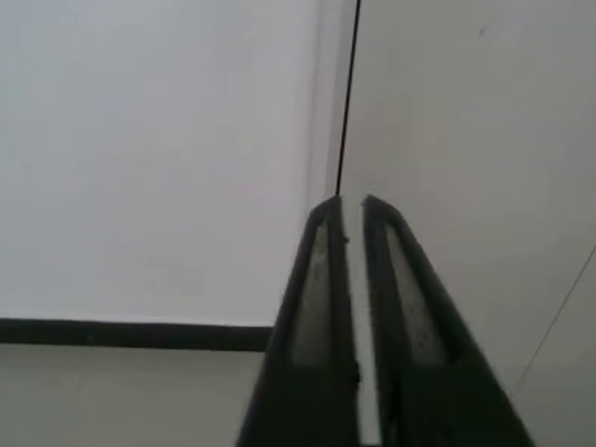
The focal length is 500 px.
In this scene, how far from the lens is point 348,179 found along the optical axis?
375 mm

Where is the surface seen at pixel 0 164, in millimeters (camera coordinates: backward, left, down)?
(-632, 378, -76)

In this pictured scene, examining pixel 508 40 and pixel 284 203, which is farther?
pixel 284 203

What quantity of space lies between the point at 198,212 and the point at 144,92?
6.84 inches

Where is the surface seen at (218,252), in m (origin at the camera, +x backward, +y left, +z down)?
(-0.718, 0.115, 0.042)

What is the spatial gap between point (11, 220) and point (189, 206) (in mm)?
247

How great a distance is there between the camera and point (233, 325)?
0.81 meters

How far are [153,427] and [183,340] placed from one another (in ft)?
0.46

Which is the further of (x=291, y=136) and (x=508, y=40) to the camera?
(x=291, y=136)

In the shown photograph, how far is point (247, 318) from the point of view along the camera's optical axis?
797 millimetres

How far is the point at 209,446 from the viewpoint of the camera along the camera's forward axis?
28.64 inches

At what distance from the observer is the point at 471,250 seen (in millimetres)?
428

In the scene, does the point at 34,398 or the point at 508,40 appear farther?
the point at 34,398

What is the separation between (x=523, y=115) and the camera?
350 millimetres

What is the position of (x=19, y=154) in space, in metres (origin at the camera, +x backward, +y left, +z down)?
(-0.625, 0.350, -0.086)

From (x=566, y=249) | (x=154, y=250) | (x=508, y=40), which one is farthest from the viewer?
(x=154, y=250)

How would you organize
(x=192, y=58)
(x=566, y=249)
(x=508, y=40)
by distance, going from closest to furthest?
(x=508, y=40) < (x=566, y=249) < (x=192, y=58)

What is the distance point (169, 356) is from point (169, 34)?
1.686 ft

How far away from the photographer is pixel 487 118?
1.150 ft

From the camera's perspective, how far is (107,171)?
0.64 meters

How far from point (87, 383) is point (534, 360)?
650 millimetres

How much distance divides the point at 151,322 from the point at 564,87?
67.5cm

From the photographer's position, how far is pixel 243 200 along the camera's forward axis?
664 mm
